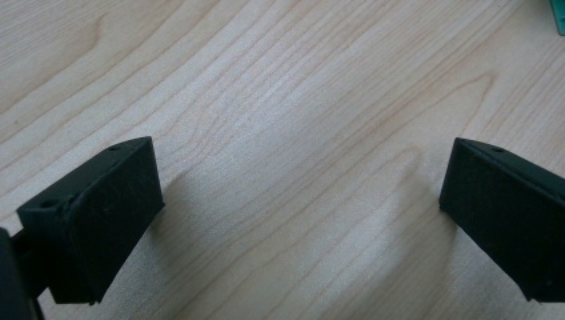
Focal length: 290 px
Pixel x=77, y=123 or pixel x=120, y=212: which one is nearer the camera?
Pixel x=120, y=212
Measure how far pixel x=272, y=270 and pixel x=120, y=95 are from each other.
8.5 centimetres
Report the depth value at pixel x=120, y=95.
10.9 centimetres
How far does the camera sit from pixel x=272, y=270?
8.7 centimetres
